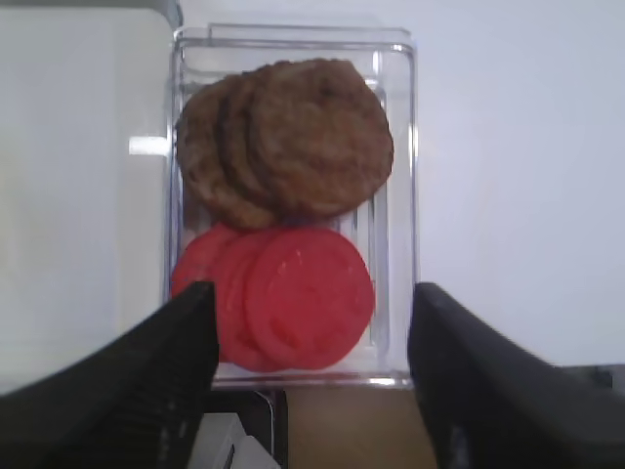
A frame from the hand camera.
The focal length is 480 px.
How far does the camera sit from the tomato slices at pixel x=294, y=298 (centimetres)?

about 26.5 centimetres

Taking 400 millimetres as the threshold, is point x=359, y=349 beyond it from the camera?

nope

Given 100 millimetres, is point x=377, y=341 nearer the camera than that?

nope

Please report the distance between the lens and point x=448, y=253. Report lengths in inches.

about 12.1 inches

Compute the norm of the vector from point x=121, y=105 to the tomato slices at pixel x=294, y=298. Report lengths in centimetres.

about 16.2 centimetres

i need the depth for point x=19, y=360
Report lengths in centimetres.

about 27.5 centimetres

